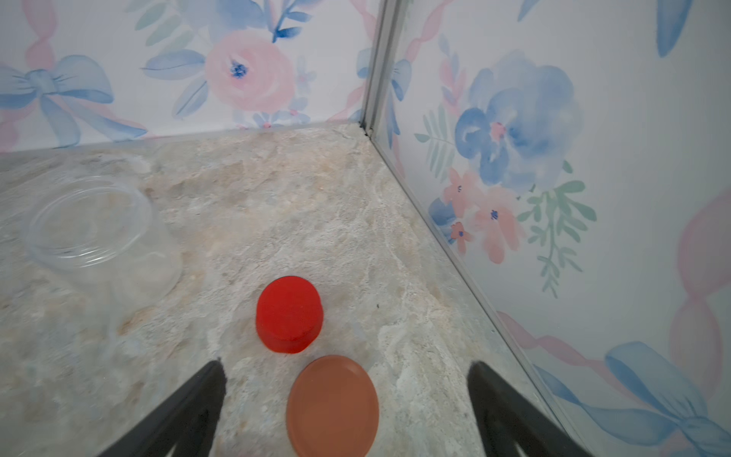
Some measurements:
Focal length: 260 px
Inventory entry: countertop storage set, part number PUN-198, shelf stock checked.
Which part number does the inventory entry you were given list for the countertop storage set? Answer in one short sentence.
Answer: The part number listed is PUN-198.
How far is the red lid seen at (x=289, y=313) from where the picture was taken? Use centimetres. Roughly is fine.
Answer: Approx. 26 centimeters
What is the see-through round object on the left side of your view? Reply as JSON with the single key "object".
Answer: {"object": "clear jar"}
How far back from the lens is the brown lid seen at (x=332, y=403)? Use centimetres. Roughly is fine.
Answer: Approx. 23 centimeters
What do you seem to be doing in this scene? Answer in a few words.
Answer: Reaching for a round brown object
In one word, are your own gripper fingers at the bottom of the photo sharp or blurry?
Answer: Blurry
